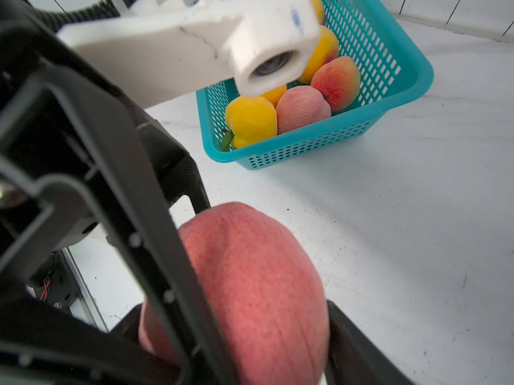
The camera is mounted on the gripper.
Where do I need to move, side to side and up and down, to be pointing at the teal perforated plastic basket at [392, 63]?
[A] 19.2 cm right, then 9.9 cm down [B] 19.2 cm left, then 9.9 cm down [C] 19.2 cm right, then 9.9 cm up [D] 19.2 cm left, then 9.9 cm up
[C]
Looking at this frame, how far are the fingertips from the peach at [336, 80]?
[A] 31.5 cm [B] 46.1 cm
[A]
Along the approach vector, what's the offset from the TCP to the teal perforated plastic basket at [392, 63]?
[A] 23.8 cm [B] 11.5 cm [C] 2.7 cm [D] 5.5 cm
[A]
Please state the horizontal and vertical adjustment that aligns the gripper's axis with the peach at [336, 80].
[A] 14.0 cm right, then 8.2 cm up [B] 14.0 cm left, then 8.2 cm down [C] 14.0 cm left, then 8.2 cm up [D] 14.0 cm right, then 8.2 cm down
[A]
